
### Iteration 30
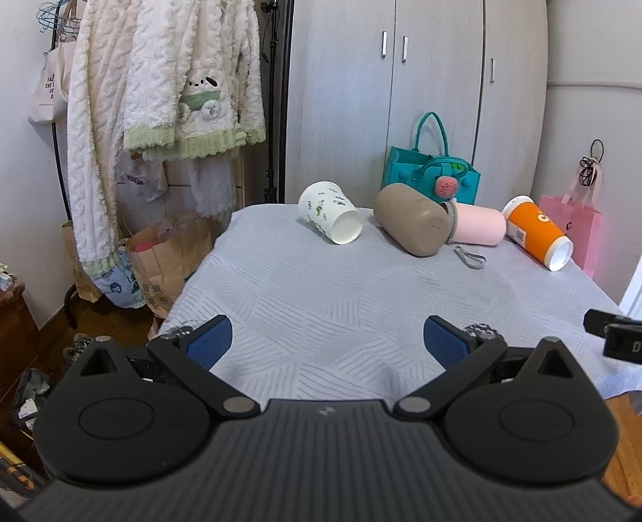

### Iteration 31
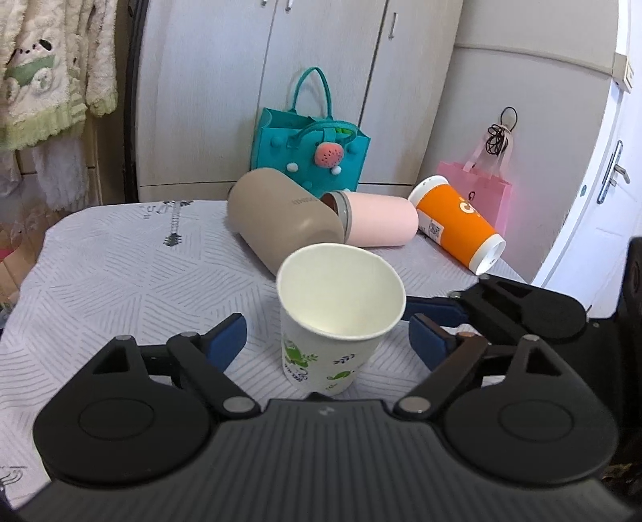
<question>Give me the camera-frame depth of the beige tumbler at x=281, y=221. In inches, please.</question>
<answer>9.0 inches</answer>
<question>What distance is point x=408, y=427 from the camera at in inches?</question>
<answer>2.0 inches</answer>
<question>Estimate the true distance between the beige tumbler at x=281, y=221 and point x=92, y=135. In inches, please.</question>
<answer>34.3 inches</answer>
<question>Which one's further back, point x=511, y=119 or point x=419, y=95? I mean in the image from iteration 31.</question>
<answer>point x=419, y=95</answer>
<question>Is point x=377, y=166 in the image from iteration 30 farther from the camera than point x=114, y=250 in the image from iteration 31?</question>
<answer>yes</answer>
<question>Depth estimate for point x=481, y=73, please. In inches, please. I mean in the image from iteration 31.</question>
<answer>32.7 inches</answer>
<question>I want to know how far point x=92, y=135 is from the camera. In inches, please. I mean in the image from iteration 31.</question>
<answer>26.1 inches</answer>
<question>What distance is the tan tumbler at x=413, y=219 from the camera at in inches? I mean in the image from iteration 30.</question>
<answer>14.0 inches</answer>
